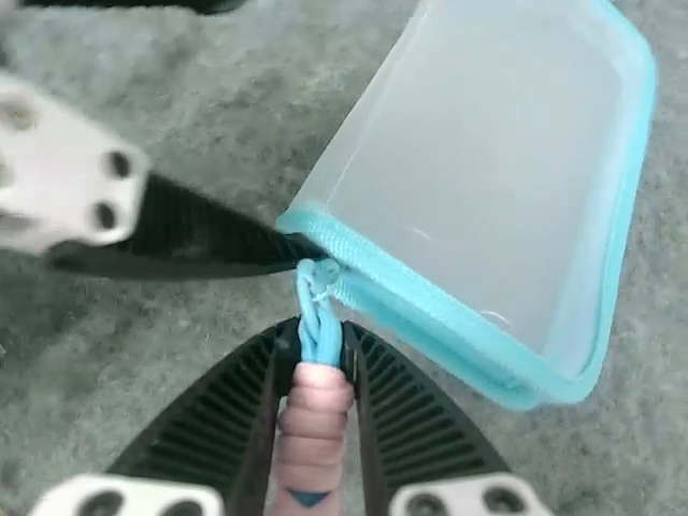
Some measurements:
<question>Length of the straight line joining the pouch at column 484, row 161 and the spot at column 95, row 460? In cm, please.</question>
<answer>23.6</answer>
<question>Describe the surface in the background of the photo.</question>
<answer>a mottled grey surface</answer>
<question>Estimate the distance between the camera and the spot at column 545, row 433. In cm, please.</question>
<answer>25.5</answer>
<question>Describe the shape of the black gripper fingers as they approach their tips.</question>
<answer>tapered</answer>
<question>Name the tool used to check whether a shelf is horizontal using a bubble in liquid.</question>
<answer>a spirit level</answer>
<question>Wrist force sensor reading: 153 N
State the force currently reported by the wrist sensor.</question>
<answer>The wrist sensor reports a force of 153 N.</answer>
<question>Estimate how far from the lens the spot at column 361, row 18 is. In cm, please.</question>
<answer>25.2</answer>
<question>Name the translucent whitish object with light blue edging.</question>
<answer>a pouch</answer>
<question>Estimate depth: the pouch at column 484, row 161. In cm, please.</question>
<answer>24.9</answer>
